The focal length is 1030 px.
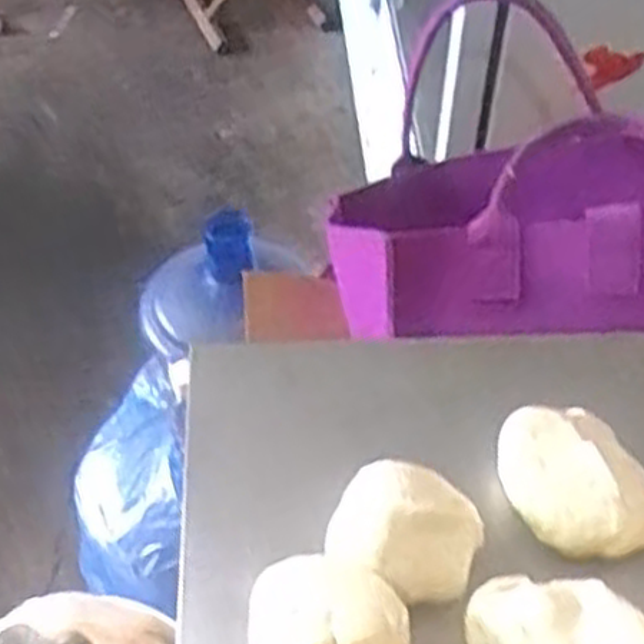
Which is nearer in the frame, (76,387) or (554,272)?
(554,272)

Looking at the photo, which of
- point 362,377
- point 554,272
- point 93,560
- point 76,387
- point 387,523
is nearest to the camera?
point 387,523

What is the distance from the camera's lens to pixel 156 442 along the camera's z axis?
1.05 m

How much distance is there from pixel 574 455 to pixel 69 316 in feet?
4.52

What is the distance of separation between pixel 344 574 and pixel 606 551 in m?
0.14

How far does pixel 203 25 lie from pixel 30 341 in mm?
981

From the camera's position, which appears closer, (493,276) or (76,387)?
(493,276)

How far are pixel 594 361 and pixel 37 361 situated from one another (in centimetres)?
131.4

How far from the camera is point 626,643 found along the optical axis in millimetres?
441

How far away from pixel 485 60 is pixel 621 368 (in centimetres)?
56.0

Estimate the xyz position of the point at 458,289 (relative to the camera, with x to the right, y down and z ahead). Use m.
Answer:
(0.095, -0.021, 0.724)

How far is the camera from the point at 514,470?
1.720ft

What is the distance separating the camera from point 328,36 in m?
2.36

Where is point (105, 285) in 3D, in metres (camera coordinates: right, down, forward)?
(-0.373, -0.061, 1.769)

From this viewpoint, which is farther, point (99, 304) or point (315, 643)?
point (99, 304)

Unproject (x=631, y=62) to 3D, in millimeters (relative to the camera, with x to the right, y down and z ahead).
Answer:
(316, -263, 1094)

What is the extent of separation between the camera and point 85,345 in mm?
1752

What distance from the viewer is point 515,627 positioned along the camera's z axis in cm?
46.3

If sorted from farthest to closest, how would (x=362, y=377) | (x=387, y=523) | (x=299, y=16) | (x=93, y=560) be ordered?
(x=299, y=16) > (x=93, y=560) > (x=362, y=377) > (x=387, y=523)

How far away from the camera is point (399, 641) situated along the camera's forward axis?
1.490ft

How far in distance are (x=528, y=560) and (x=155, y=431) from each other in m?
0.60

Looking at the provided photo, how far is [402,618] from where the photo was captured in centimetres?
45.2

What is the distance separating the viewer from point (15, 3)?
8.217ft
